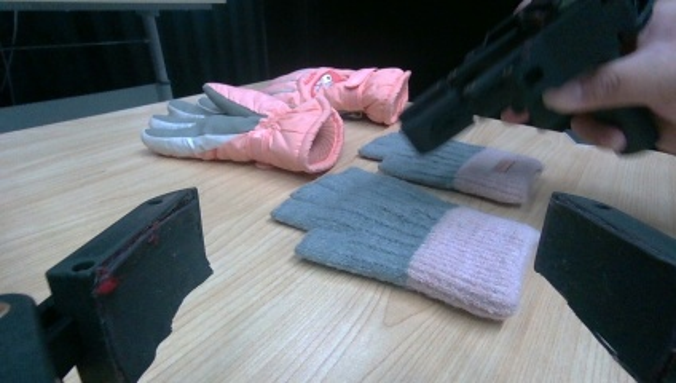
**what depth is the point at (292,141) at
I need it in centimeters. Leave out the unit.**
27.7

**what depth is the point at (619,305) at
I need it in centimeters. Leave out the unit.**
6.9

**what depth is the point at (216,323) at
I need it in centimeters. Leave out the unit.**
16.2

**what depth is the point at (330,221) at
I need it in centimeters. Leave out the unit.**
21.9

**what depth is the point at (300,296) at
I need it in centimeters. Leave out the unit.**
17.7

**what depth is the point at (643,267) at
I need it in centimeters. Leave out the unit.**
6.4

